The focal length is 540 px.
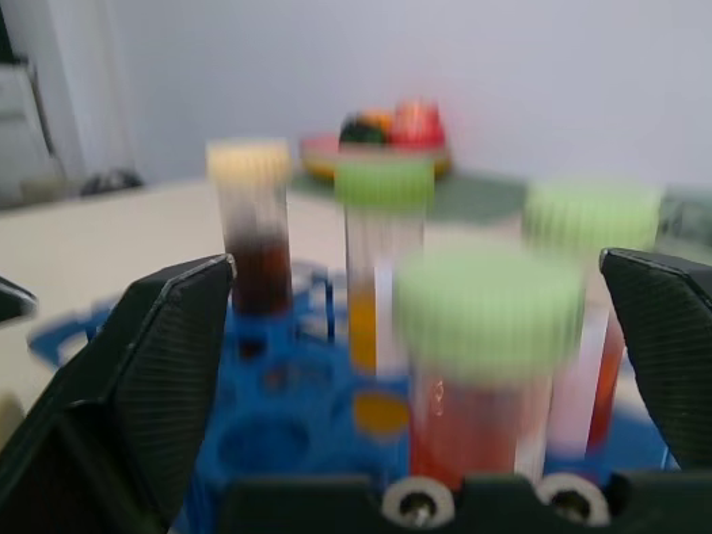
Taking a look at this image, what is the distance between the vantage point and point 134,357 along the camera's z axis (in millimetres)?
65

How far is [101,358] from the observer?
64 millimetres

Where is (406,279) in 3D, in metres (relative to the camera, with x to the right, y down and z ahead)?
(0.009, 0.002, 0.094)

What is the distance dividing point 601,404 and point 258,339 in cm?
13.4

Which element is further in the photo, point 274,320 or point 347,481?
point 274,320

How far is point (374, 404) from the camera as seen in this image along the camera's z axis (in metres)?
0.181

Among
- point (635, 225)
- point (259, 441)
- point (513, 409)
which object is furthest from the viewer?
point (259, 441)

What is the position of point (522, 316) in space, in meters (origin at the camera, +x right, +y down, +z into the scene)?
(0.026, 0.008, 0.081)

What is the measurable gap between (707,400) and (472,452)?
41 mm

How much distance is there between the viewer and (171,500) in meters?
0.069

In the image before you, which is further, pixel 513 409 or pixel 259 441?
pixel 259 441

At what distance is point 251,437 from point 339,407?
0.030m

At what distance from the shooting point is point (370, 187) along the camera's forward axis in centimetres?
16.7

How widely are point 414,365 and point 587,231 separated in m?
0.057

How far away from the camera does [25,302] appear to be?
0.142m

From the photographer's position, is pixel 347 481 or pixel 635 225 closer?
pixel 347 481

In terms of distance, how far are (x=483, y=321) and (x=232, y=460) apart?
10.8 centimetres

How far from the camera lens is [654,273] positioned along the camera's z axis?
8.2cm

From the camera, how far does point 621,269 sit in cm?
9.3

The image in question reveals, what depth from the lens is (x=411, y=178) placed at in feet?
0.563

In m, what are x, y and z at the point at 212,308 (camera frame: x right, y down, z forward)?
(-0.024, 0.007, 0.089)

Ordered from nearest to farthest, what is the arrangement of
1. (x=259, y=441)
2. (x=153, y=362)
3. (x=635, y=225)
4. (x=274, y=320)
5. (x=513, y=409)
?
(x=153, y=362), (x=513, y=409), (x=635, y=225), (x=259, y=441), (x=274, y=320)

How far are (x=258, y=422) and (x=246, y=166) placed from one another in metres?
0.097
